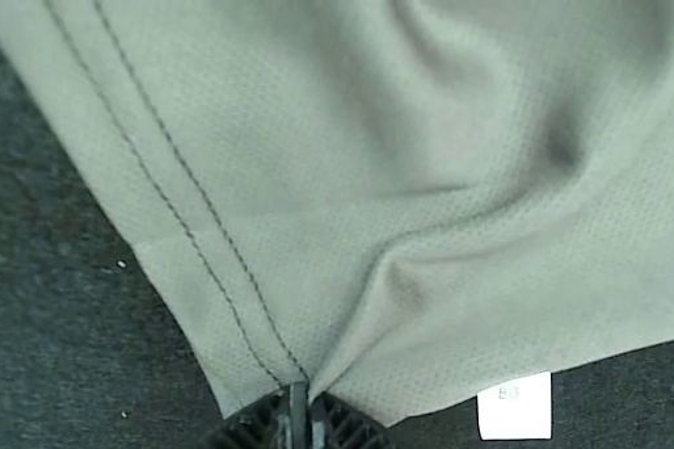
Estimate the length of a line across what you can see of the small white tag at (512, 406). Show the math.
Physical size ≈ 2.2 cm
Opposite edges: (477, 408), (550, 405)
Size in the image = √((550 − 477)² + (408 − 405)²) = 73 px
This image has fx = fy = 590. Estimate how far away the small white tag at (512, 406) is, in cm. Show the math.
Depth = focal length × physical size ÷ size in the image = 590 × 2.2 ÷ 73 = 17.8 cm
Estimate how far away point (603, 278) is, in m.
0.17
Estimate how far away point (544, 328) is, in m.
0.17
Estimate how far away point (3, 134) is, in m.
0.11
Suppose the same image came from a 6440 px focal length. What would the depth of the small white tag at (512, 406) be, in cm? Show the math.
Depth = focal length × physical size ÷ size in the image = 6440 × 2.2 ÷ 73 = 194.1 cm
